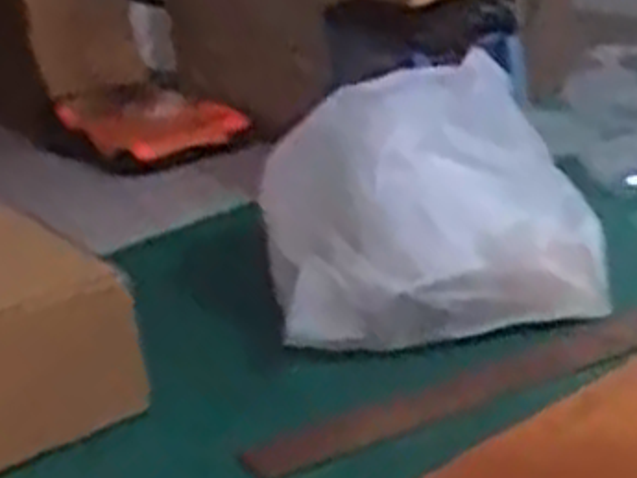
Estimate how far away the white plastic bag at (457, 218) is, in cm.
103.0
